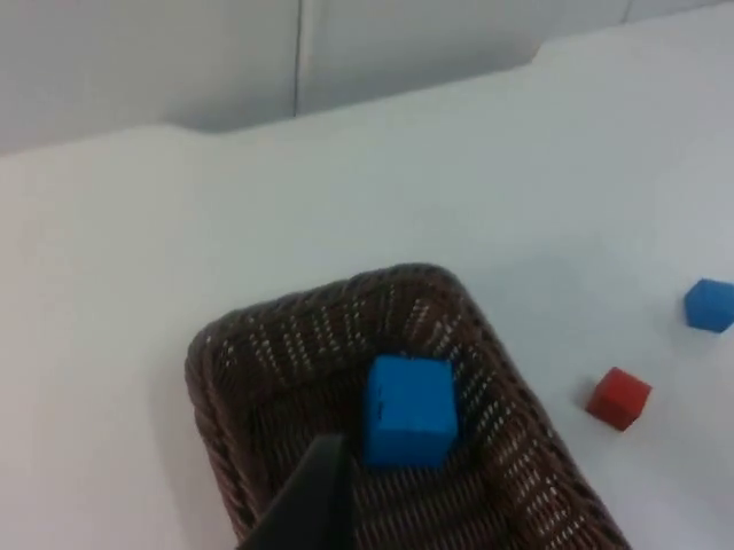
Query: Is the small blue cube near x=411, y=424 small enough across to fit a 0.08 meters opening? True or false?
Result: true
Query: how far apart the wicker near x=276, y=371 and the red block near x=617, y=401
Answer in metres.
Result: 0.234
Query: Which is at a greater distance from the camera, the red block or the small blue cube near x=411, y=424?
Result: red block
